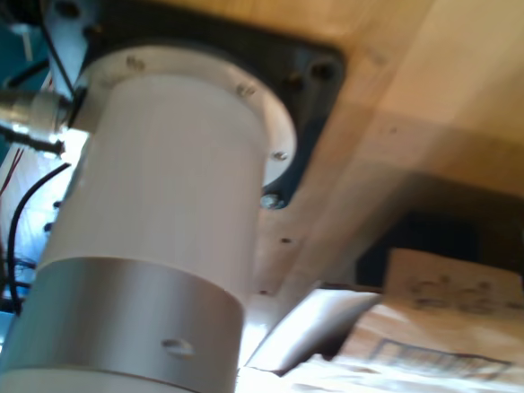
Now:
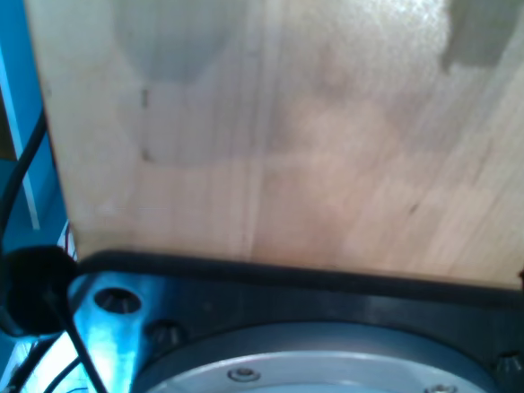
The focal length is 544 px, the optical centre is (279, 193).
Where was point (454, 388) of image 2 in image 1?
[252, 89]
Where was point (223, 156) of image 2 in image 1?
out of view
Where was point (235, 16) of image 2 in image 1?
out of view
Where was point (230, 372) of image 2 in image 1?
[128, 59]
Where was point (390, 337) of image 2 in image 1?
[214, 49]
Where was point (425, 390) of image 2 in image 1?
[237, 88]
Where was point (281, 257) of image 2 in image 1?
out of view
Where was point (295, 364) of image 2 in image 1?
[162, 58]
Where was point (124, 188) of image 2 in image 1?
out of view
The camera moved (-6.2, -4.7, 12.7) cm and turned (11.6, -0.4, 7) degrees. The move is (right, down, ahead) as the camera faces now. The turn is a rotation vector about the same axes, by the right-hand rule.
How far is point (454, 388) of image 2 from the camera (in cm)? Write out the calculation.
Match in image 1: (252, 89)
Lens distortion: small
Corrected for the turn = (252, 89) rotated by (-11.6, 0.4, -7) degrees = (251, 204)
Parallax in x = 251 - 454 = -203 px
Pixels from centre = 251 - 279 = -28 px
Depth = (focal length * move right - pixels from centre * move ahead) / parallax = (544 * (-6.2) - (-28) * 12.7) / (-203) = (-3372.8 - (-355.6)) / (-203) = -3017.2 / (-203) = 14.9 cm
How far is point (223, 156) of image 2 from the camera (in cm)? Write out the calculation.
Match in image 1: out of view, so can't triangulate
Depth: about 11.5 cm
